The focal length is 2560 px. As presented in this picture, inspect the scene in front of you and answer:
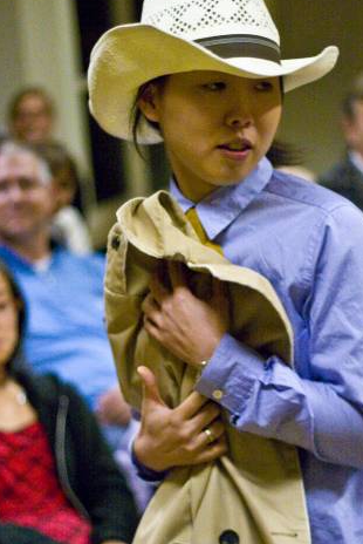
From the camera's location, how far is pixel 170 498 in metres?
2.89

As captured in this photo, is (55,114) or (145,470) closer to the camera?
(145,470)

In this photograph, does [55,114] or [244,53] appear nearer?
[244,53]

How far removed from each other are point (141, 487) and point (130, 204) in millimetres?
2748

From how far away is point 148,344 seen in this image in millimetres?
2942

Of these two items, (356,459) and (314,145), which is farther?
(314,145)

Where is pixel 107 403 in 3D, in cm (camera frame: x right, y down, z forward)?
(-18, 32, 612)

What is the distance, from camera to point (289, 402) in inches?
104

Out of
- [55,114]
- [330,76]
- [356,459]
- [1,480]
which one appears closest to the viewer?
[356,459]

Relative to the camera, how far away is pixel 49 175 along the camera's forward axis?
729 cm

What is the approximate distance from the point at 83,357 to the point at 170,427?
384cm

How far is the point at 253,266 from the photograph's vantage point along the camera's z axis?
9.15ft

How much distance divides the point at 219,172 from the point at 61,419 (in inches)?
92.8

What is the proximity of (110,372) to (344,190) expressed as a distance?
1.34m

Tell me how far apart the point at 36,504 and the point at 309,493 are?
2.25 m

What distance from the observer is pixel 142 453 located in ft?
9.57

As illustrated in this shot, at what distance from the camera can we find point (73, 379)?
652cm

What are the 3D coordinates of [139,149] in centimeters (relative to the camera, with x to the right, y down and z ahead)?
(-5, -15, 315)

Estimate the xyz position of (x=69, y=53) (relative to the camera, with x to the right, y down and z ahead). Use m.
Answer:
(-0.41, -0.80, 9.38)

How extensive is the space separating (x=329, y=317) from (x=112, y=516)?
243 cm

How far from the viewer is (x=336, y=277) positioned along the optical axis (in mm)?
2671

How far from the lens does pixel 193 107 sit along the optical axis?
110 inches

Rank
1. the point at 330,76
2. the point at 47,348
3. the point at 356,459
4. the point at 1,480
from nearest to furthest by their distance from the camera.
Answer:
the point at 356,459 < the point at 1,480 < the point at 47,348 < the point at 330,76
